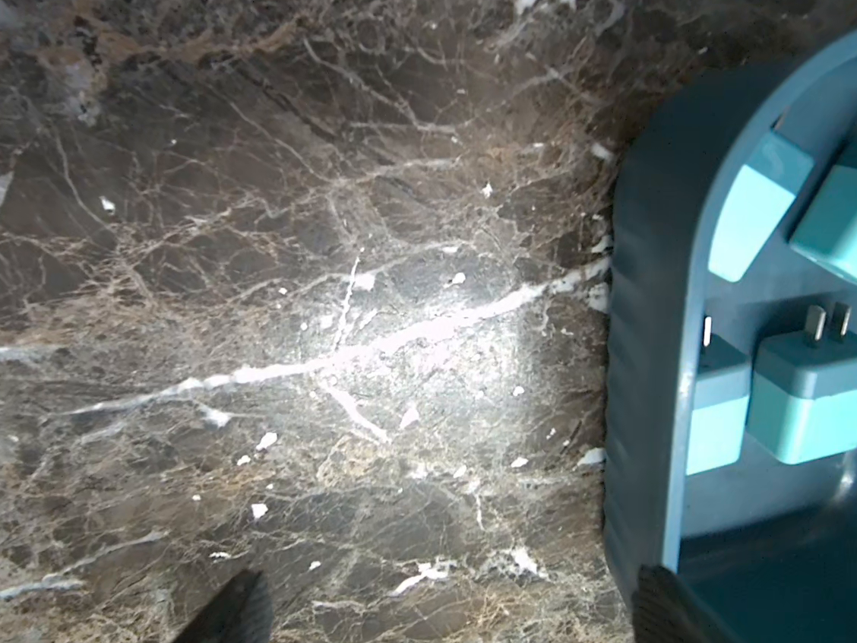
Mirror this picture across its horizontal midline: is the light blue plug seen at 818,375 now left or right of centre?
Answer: Right
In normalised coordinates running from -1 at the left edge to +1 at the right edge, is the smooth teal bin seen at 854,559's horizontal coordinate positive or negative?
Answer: Positive
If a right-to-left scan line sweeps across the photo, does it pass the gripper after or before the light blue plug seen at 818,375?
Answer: After
